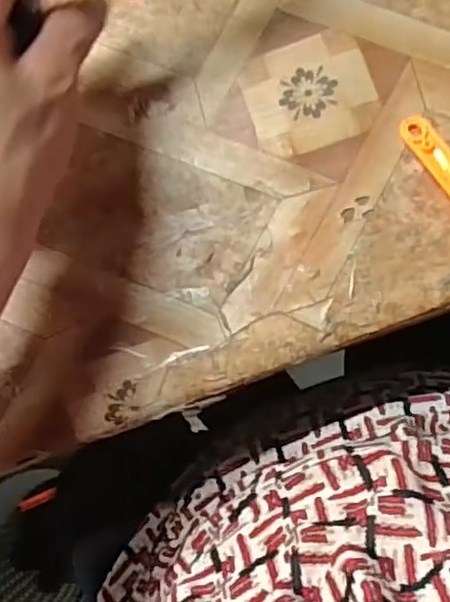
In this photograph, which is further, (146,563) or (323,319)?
(146,563)

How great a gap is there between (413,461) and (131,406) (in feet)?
0.448

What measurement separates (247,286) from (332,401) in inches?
4.90

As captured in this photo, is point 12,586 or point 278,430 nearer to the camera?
point 278,430

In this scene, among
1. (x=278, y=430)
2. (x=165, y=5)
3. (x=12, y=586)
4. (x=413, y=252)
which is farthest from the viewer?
(x=12, y=586)

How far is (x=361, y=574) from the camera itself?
0.748 ft

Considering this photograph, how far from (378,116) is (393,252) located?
0.069 meters

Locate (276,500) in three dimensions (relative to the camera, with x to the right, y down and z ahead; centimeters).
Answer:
(2.5, 9.5, 30.0)

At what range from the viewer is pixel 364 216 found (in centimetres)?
29.9

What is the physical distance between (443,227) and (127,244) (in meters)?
0.156

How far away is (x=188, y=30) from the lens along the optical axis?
1.058ft

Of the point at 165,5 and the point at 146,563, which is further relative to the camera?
the point at 146,563

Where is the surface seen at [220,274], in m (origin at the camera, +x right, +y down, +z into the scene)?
(-0.002, -0.013, 0.305)

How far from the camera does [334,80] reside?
1.008ft

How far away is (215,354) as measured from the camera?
30.1 cm

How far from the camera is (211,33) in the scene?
0.320 metres

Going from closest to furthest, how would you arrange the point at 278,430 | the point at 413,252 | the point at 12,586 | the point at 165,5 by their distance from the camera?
the point at 413,252 < the point at 165,5 < the point at 278,430 < the point at 12,586

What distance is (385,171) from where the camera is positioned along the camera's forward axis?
30.0 cm

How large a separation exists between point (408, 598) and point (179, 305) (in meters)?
0.160

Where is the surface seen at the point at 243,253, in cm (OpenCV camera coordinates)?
(0.9, -2.3, 30.5)

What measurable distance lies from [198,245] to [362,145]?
95 millimetres

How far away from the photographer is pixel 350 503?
27.5cm

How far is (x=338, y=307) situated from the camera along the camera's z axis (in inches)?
11.62
